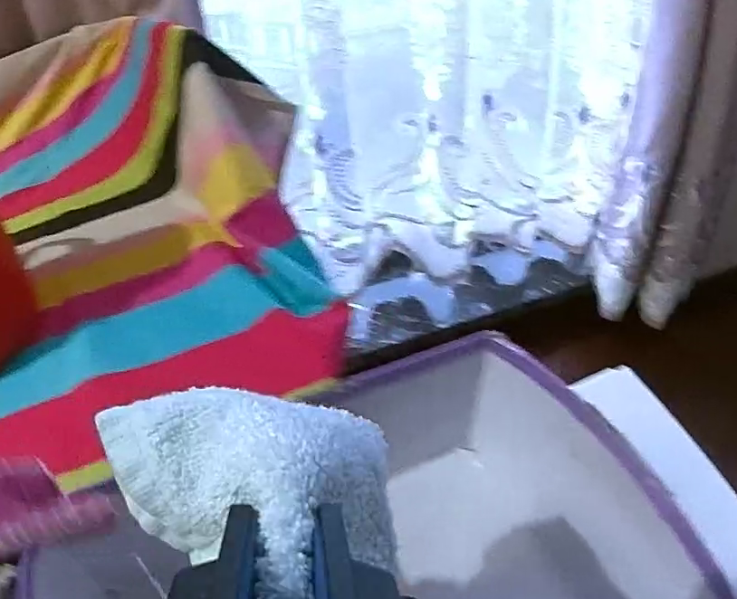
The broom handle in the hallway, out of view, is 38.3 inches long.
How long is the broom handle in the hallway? 38.3 inches
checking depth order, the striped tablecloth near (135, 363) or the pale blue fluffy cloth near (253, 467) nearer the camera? pale blue fluffy cloth
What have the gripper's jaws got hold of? A pale, fluffy cloth
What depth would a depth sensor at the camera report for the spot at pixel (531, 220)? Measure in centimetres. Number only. 119.4
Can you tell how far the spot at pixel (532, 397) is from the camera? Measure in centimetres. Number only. 32.5
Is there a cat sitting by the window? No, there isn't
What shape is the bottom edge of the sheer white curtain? Its bottom edge is wavy, with scalloped curves.
